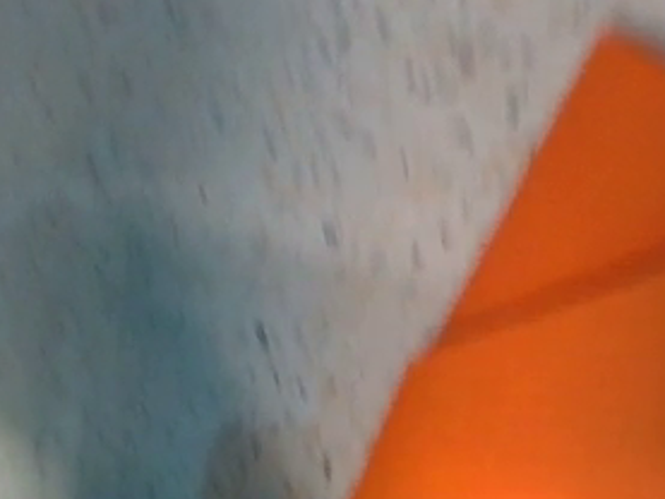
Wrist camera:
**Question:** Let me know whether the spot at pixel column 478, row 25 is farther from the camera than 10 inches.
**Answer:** No

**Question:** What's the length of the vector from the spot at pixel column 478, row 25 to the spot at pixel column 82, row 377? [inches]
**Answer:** Roughly 5.3 inches

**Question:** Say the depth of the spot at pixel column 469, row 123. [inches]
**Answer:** Roughly 5.9 inches

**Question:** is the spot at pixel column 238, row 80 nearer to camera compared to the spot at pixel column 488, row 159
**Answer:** No

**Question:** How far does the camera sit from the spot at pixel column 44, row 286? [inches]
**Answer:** Roughly 9.6 inches

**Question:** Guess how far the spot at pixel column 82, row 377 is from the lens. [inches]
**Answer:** Roughly 9.1 inches

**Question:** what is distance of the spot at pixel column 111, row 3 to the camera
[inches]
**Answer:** Roughly 8.9 inches

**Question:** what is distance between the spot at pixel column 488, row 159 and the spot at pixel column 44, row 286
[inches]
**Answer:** Roughly 5.5 inches

